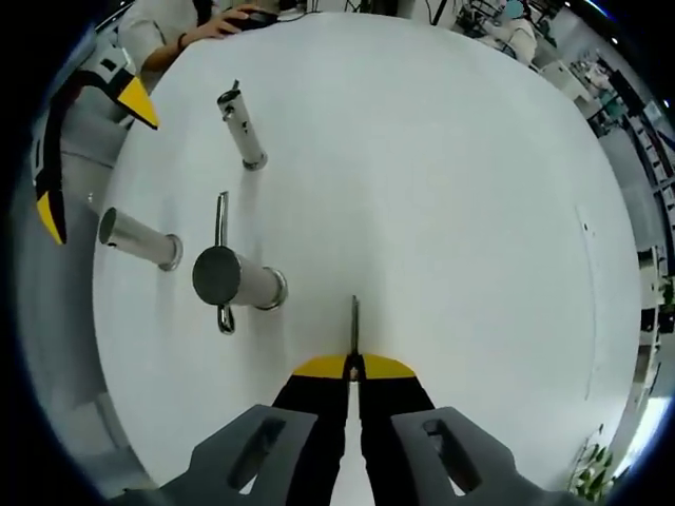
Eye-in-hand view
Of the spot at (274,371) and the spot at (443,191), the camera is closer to the spot at (274,371).
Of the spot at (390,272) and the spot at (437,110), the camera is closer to the spot at (390,272).
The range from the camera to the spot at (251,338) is 0.119 m.
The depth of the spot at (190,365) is 0.109 m.
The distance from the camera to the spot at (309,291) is 0.128 m.
